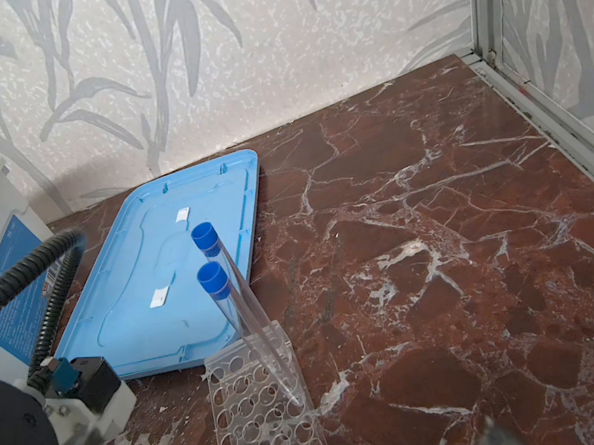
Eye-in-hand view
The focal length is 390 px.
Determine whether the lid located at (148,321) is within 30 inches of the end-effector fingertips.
yes
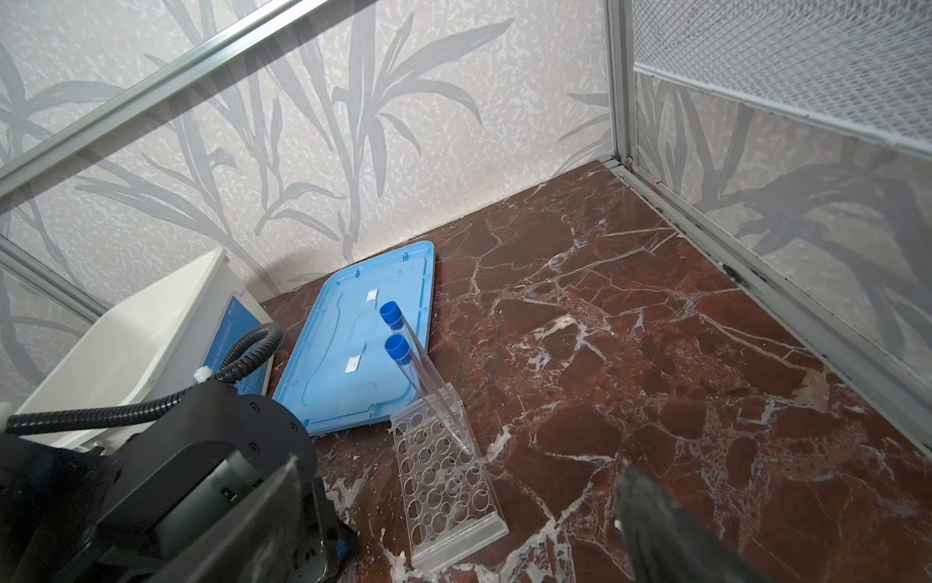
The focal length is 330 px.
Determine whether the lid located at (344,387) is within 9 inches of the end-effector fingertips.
no
